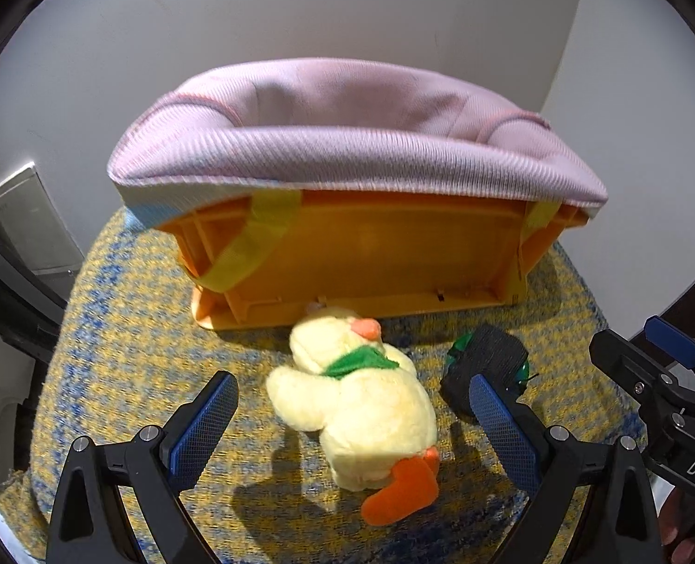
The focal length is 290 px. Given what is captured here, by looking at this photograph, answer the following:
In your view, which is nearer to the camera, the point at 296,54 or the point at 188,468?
the point at 188,468

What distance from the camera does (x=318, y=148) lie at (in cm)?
9.1

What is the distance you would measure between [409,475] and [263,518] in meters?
0.10

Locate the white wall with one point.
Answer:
(310,25)

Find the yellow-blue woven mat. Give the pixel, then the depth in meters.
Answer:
(125, 372), 0.170 meters

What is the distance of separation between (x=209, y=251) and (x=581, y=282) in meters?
0.37

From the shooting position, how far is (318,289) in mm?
192

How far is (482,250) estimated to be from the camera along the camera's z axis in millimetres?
177

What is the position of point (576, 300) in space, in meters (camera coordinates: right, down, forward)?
(0.255, 0.017, 0.240)

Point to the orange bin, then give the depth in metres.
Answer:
[370, 261], 0.174 metres

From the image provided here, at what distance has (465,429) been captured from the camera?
0.17 meters

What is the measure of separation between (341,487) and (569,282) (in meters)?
0.31

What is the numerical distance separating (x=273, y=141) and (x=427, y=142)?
0.06 meters

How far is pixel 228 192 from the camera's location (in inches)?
3.63

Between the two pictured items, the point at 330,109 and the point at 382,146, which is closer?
the point at 382,146

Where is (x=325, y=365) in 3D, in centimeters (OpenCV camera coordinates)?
(-1.2, 4.6, 15.2)

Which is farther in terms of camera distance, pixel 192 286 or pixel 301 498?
pixel 192 286

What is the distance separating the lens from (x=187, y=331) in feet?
0.65

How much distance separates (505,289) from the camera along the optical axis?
0.686ft

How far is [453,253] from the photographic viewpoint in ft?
0.58
